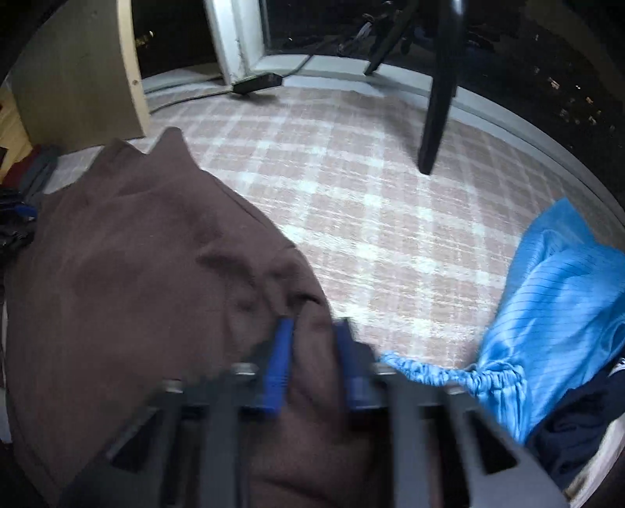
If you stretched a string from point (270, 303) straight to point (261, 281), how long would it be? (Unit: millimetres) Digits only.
12
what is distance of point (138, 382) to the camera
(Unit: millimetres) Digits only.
103
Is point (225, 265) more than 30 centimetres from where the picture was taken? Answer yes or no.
No.
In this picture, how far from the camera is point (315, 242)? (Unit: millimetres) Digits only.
157
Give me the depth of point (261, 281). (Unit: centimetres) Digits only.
11.5
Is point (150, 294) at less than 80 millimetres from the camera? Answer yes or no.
No.
